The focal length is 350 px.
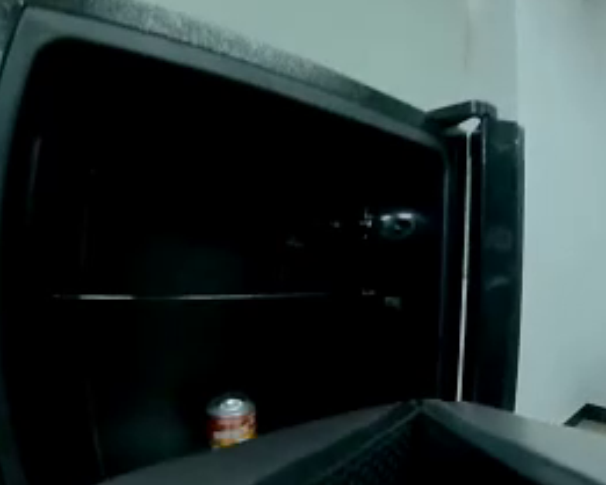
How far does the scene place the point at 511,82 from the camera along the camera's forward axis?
1.016 meters

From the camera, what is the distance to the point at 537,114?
3.447 ft

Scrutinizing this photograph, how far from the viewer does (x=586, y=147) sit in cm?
125.6

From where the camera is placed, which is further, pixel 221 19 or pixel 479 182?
pixel 221 19

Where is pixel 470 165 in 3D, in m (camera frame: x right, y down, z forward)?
(0.154, -0.074, 0.298)

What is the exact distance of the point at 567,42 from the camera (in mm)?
1193

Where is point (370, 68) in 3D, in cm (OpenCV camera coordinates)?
(18.0, -52.4, 97.2)

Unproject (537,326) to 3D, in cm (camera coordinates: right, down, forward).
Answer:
(84.5, 32.5, 107.8)

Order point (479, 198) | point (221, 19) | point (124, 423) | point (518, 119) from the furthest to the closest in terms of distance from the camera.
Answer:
point (518, 119), point (221, 19), point (124, 423), point (479, 198)

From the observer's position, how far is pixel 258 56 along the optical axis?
0.232 meters

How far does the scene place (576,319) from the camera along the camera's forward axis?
4.040 feet

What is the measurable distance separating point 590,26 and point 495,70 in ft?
3.730

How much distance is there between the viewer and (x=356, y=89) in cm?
26.9

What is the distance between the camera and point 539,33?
1.073 metres

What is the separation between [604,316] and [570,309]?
1.701 ft

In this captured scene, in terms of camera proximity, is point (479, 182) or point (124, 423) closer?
point (479, 182)

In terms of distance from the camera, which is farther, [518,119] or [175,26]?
[518,119]

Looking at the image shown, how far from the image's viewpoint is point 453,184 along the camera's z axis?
1.012 ft

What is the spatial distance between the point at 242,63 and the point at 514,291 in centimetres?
28.4

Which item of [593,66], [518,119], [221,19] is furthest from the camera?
[593,66]

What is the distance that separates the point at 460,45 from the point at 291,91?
1.268m

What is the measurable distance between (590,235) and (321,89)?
168.2 cm

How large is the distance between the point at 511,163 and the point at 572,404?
1695 millimetres
